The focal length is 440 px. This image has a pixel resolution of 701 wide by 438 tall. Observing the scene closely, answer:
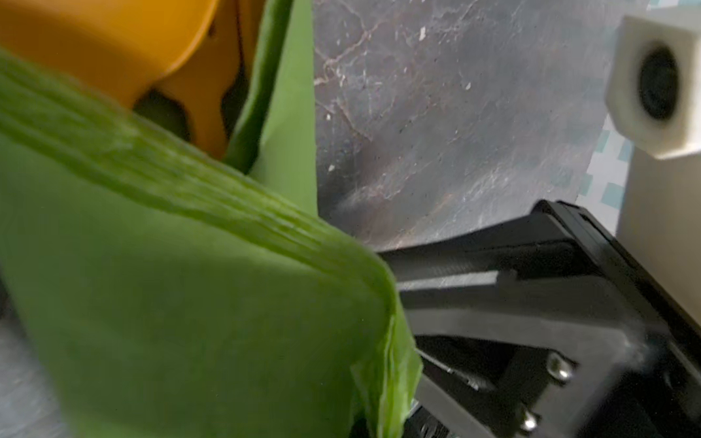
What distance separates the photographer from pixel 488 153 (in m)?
0.25

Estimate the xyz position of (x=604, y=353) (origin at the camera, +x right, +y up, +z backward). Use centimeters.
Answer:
(7.0, -3.4, -11.7)

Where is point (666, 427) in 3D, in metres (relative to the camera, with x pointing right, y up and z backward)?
(0.085, -0.052, -0.115)

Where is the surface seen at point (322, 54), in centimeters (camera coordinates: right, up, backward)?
(-0.8, 4.5, -12.5)

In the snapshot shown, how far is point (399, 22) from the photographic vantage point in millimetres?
145

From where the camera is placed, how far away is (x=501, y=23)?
20.3 cm

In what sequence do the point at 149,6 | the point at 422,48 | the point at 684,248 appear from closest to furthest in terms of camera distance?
the point at 149,6 → the point at 684,248 → the point at 422,48

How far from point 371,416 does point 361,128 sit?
9.6 centimetres

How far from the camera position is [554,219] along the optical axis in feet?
0.51

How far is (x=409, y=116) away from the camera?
173 millimetres

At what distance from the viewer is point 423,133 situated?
0.611ft

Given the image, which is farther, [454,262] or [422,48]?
[422,48]

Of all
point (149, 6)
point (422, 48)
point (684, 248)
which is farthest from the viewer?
point (422, 48)

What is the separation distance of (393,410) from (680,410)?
9.1 centimetres

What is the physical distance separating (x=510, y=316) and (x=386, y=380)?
0.188 feet

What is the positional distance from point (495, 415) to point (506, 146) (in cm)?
17.7

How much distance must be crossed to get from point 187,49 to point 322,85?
0.181ft

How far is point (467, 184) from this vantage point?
0.25m

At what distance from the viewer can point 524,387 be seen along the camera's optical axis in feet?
0.44

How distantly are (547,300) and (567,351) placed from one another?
0.01m

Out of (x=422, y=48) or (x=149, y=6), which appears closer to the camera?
(x=149, y=6)

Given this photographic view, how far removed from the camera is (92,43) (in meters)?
0.07
